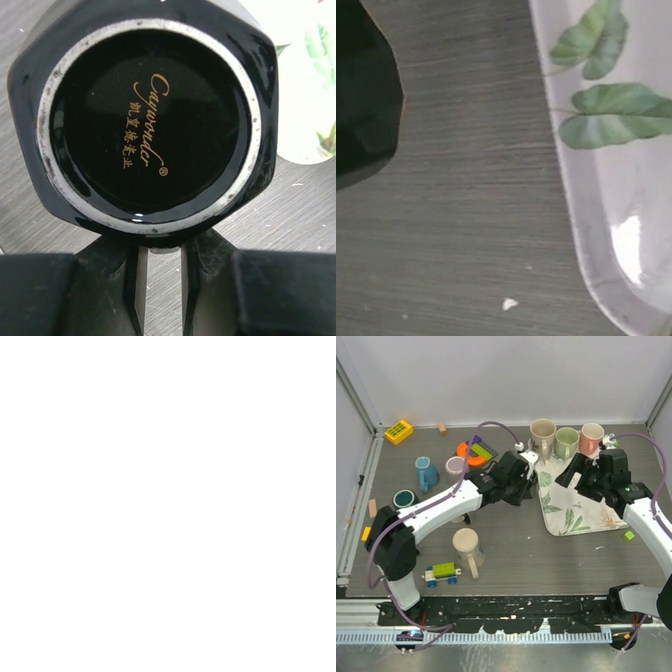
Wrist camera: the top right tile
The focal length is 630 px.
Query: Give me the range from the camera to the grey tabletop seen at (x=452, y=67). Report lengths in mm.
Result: 356 mm, roughly.
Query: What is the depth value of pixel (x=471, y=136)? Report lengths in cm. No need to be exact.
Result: Roughly 36 cm.
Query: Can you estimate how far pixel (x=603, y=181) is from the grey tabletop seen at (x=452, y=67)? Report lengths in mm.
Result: ~111 mm
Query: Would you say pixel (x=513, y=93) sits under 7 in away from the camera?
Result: No
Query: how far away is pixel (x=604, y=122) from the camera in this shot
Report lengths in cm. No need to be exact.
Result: Depth: 31 cm.
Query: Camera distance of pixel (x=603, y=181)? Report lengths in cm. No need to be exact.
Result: Maybe 31 cm.
